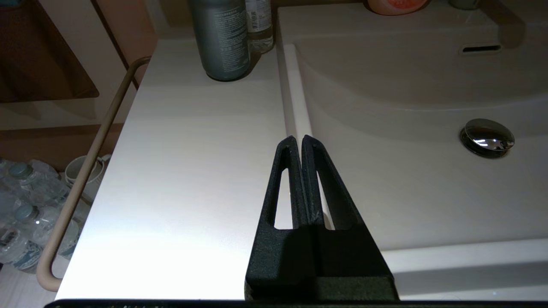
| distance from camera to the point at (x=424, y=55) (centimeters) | 43.4 |
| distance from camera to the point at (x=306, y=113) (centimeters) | 30.1 |
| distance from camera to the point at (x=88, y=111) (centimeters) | 67.6 |
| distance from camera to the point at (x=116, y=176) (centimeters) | 32.7 |
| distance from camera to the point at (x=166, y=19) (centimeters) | 49.9 |
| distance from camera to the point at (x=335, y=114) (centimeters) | 42.5 |
